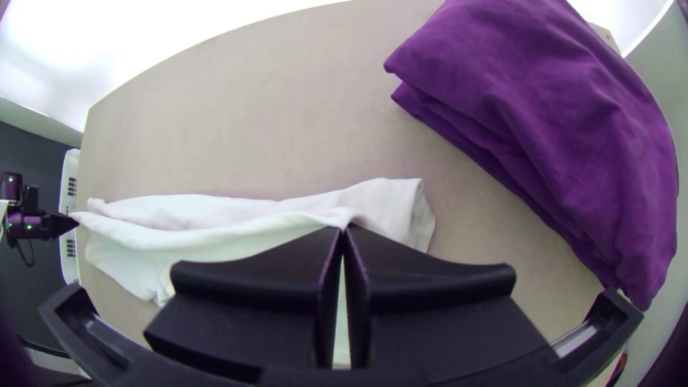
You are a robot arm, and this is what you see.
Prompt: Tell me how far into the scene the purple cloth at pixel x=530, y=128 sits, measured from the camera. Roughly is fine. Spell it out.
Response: Four inches

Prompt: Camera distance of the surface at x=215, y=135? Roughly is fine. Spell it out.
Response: Ten inches

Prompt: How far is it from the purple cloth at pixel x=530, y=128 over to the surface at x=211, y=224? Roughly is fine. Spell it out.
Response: Ten inches

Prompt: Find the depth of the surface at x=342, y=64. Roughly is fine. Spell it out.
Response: Nine inches

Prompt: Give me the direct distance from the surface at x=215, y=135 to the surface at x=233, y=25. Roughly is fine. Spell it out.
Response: Seven inches

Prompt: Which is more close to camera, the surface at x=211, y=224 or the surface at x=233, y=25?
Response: The surface at x=211, y=224

